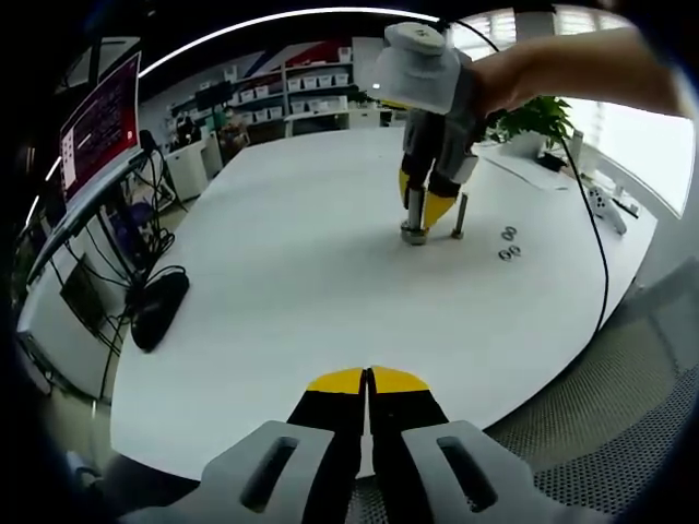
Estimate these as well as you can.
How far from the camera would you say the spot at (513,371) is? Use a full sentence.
The distance from the camera to the spot at (513,371) is 0.146 m.

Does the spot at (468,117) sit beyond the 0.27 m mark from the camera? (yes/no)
No

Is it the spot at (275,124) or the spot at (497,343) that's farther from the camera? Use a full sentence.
As for the spot at (275,124) and the spot at (497,343), the farther away is the spot at (275,124).

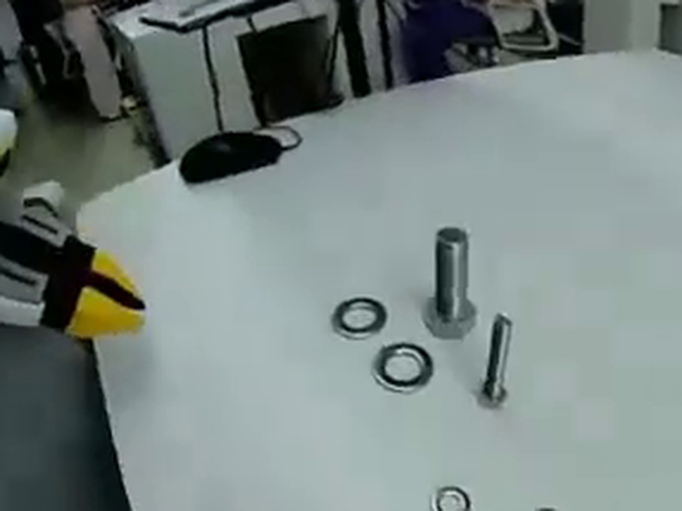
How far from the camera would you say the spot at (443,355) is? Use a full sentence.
The distance from the camera to the spot at (443,355) is 0.294 m.

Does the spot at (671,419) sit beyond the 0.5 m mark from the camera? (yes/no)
No

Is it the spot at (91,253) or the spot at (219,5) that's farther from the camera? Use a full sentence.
As for the spot at (91,253) and the spot at (219,5), the farther away is the spot at (219,5).

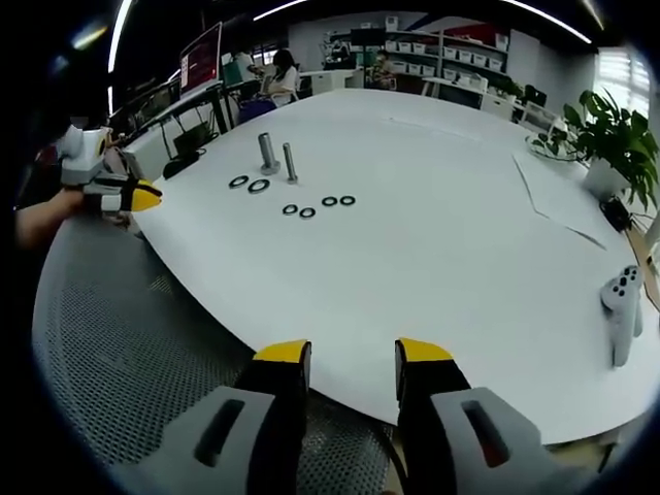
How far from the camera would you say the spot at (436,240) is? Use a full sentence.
The distance from the camera to the spot at (436,240) is 0.215 m.

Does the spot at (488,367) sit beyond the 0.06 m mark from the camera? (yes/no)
Yes

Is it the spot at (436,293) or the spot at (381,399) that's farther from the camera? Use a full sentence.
As for the spot at (436,293) and the spot at (381,399), the farther away is the spot at (436,293).

